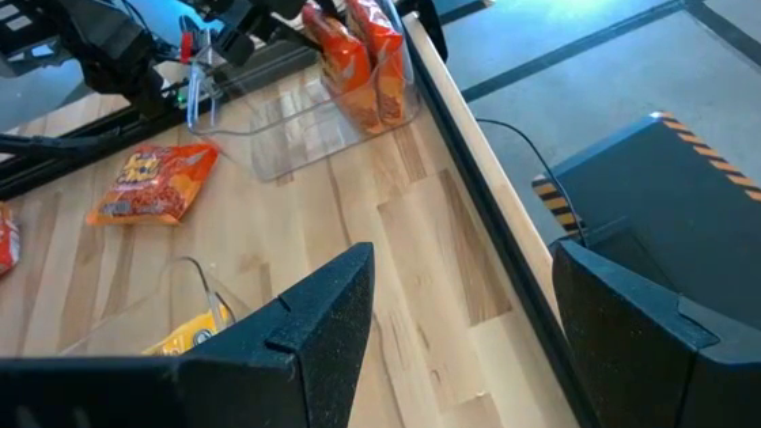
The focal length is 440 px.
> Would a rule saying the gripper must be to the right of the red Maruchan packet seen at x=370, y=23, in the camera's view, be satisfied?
Yes
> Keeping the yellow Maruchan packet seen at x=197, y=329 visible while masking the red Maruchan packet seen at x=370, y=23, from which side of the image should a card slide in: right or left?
Right
